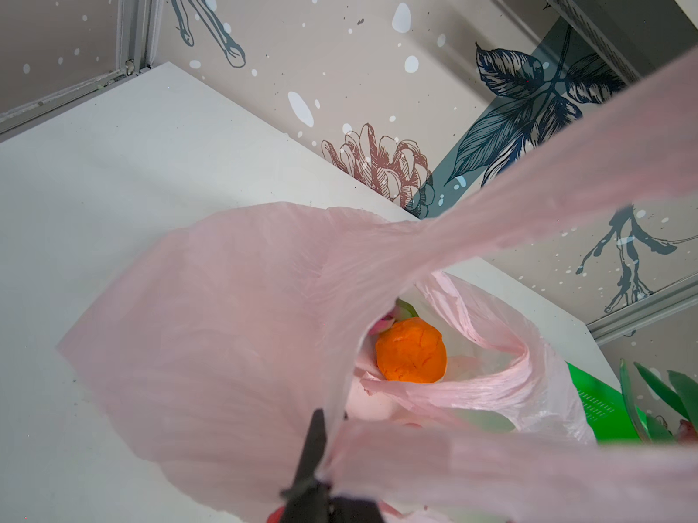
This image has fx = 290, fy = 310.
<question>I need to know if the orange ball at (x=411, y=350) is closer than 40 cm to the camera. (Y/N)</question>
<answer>Y</answer>
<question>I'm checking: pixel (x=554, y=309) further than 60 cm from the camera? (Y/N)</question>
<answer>Y</answer>
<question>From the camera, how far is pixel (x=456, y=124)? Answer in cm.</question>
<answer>Approximately 55.1 cm.</answer>
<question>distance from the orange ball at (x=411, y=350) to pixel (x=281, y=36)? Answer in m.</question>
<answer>That's roughly 0.487 m.</answer>
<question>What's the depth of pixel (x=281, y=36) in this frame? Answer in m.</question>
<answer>Approximately 0.463 m.</answer>
